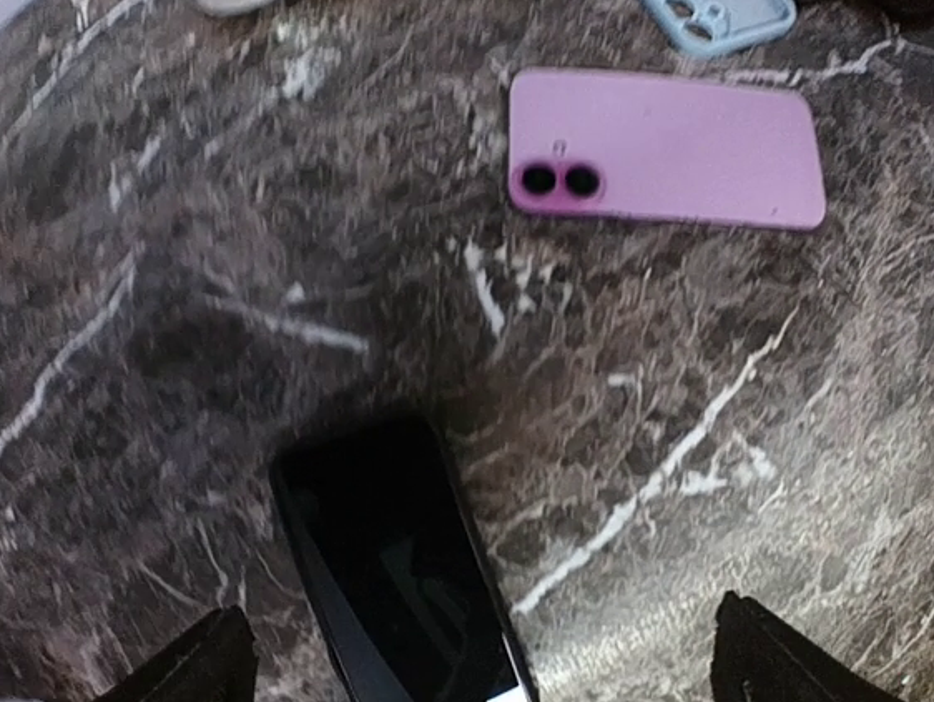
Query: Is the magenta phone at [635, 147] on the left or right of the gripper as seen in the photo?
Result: right
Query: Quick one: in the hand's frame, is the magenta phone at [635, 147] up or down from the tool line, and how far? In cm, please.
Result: 7cm up
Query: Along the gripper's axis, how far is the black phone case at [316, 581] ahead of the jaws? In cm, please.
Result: 9cm
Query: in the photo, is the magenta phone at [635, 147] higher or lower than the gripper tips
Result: higher
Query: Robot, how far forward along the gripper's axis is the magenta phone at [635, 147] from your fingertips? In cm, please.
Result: 18cm
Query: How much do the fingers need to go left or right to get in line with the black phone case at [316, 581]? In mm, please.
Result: 66mm left
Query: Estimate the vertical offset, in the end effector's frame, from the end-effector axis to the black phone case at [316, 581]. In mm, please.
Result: 88mm down
